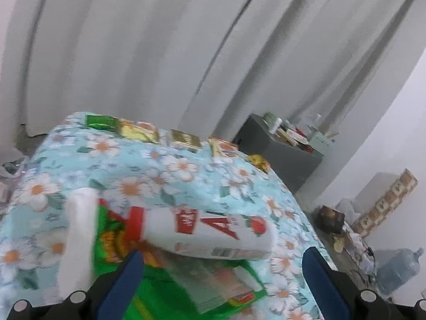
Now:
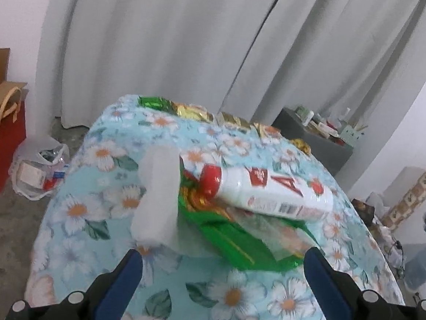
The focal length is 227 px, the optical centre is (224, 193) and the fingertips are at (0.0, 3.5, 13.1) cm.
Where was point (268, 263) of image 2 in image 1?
out of view
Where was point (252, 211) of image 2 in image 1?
[182, 255]
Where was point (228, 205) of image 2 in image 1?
[156, 248]
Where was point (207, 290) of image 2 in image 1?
out of view
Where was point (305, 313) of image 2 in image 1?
out of view
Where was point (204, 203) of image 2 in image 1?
[133, 245]
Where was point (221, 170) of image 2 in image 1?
[146, 213]
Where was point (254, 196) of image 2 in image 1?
[181, 242]
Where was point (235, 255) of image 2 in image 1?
out of view
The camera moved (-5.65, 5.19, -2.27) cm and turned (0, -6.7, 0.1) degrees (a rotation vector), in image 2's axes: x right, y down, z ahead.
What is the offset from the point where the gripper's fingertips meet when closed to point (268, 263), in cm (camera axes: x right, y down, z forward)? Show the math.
In image 1: out of view, so can't triangulate
Estimated depth ≈ 19.9 cm
Right of the camera ≈ 4.0 cm
Down from the camera ≈ 6.4 cm
Offset = (right, down, depth) − fingertips = (4.0, 6.4, 19.9) − (0.0, 3.5, 13.1) = (4.0, 2.9, 6.8) cm
If I closed now, would that point be between the fingertips? no
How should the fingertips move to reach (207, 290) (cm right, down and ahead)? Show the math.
In image 1: out of view, so can't triangulate
Estimated depth ≈ 20.7 cm
Right of the camera ≈ -1.7 cm
Down from the camera ≈ 9.5 cm
Offset = (right, down, depth) − fingertips = (-1.7, 9.5, 20.7) − (0.0, 3.5, 13.1) = (-1.7, 6.0, 7.6) cm
If I closed now, would that point be between the fingertips? no
